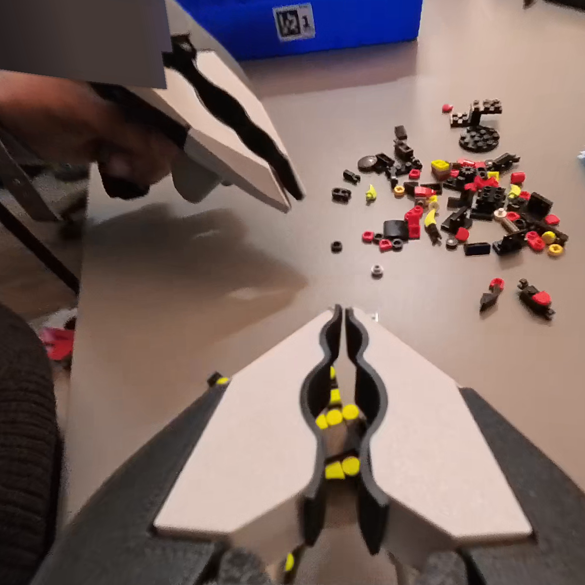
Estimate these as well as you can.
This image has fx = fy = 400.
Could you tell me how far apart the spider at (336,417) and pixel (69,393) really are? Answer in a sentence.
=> It's about 0.165 m.
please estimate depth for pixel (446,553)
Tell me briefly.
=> Close to 0.055 m.
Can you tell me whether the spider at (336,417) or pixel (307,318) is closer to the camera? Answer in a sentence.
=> The nearer one is the spider at (336,417).
